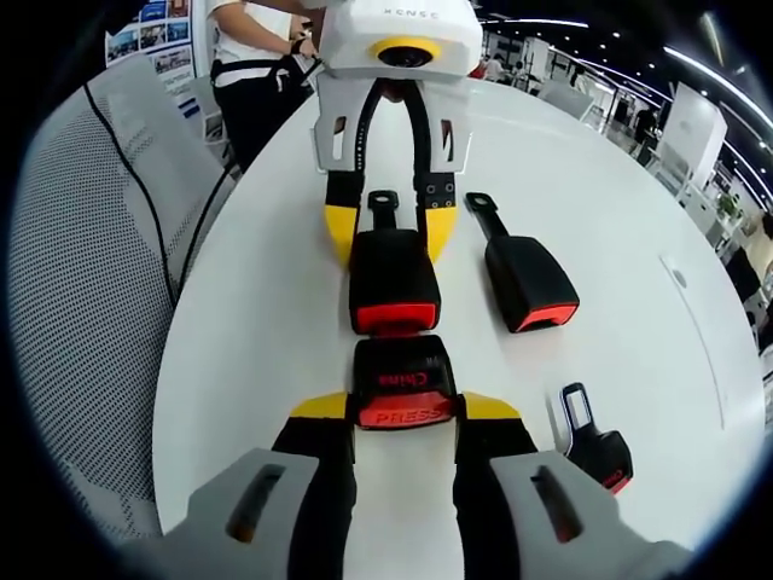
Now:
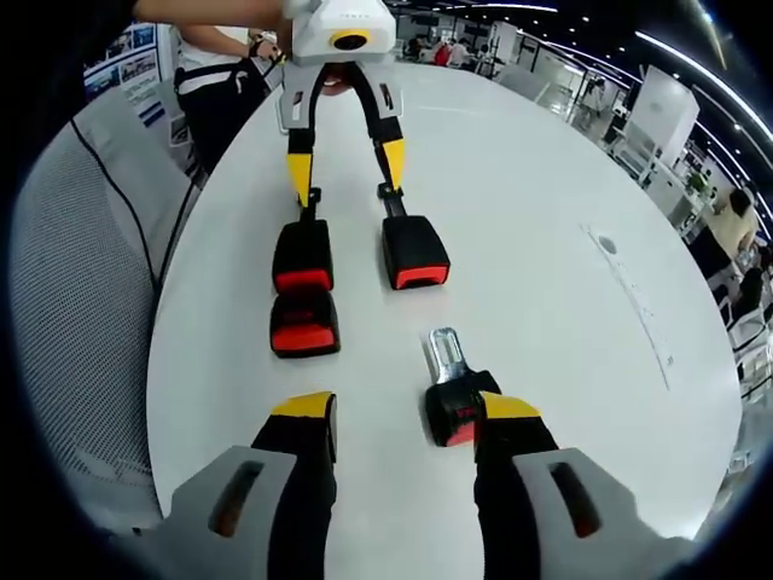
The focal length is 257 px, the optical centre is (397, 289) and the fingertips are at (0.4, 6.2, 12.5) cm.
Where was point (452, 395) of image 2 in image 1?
[592, 464]
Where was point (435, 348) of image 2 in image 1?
[564, 406]
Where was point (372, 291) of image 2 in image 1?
[481, 333]
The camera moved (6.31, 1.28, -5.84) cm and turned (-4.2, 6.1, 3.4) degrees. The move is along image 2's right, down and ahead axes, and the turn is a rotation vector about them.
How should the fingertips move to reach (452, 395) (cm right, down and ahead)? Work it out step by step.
In image 1: (592, 464)
Lens distortion: too large to triangulate
Estimated depth ≈ 15.9 cm
Right of the camera ≈ 3.7 cm
Down from the camera ≈ 7.2 cm
From the fingertips = (right, down, depth) - fingertips = (3.7, 7.2, 15.9) - (0.4, 6.2, 12.5) = (3.3, 1.0, 3.4) cm
Between the fingers? no
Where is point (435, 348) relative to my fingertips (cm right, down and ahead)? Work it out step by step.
In image 1: (564, 406)
Lens distortion: too large to triangulate
Estimated depth ≈ 20.2 cm
Right of the camera ≈ 3.1 cm
Down from the camera ≈ 4.8 cm
From the fingertips = (right, down, depth) - fingertips = (3.1, 4.8, 20.2) - (0.4, 6.2, 12.5) = (2.7, -1.4, 7.7) cm
Between the fingers? no
